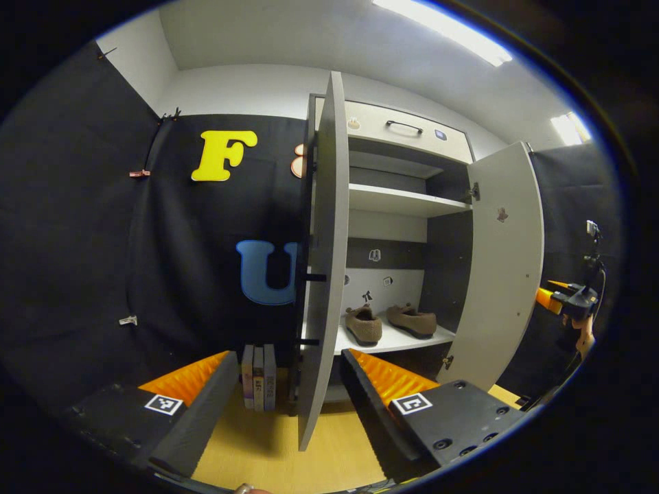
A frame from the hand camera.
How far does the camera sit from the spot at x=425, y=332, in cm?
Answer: 56.3
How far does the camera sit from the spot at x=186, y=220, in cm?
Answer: 80.4
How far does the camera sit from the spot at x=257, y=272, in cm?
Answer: 95.1
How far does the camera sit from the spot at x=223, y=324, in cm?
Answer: 86.6
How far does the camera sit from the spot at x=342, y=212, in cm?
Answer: 23.7
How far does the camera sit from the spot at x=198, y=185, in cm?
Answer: 83.4
